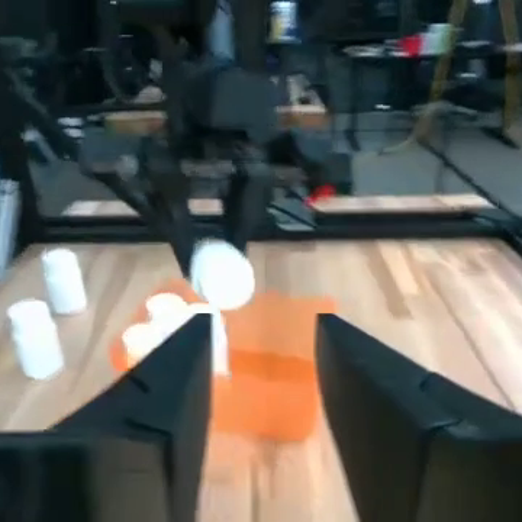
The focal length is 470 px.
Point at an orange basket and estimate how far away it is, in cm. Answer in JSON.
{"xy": [266, 398], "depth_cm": 36.4}
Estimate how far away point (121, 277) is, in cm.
64.6
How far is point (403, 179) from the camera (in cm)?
323.7
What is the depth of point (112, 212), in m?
0.825
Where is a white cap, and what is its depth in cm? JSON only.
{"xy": [221, 266], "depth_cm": 31.0}
